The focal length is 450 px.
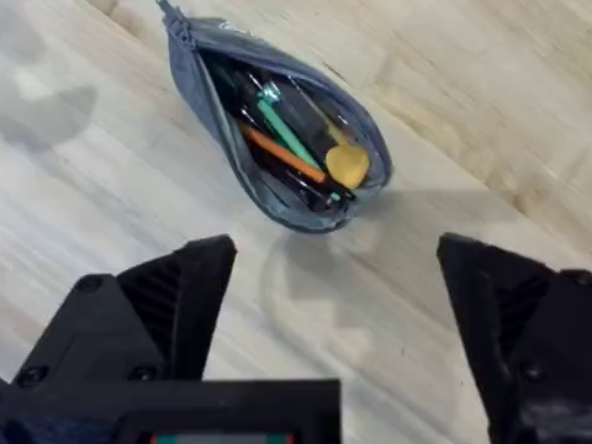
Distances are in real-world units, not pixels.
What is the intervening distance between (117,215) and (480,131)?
0.367 meters

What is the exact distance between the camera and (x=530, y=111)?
1.374 feet

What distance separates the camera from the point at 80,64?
459 mm

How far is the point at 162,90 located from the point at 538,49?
0.368m

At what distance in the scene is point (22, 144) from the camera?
47.0cm

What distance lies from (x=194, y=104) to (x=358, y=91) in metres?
0.154

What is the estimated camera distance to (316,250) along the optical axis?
44.9cm

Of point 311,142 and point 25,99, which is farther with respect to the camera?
point 25,99

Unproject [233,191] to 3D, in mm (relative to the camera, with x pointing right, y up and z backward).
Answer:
(-61, 30, -453)

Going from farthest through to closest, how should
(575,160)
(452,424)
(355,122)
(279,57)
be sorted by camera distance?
1. (452,424)
2. (575,160)
3. (355,122)
4. (279,57)

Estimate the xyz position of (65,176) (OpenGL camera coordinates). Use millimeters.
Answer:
(-227, 45, -468)

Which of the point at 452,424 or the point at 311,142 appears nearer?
the point at 311,142

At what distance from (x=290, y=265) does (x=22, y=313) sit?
27.6cm

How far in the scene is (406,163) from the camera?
43.4cm

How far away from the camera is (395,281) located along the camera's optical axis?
1.454ft

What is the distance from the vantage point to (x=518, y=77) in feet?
1.371

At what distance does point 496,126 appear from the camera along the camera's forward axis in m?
0.423

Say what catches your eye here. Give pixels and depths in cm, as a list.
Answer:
- green pen (286, 131): 40.8 cm
- orange pen (279, 156): 40.8 cm
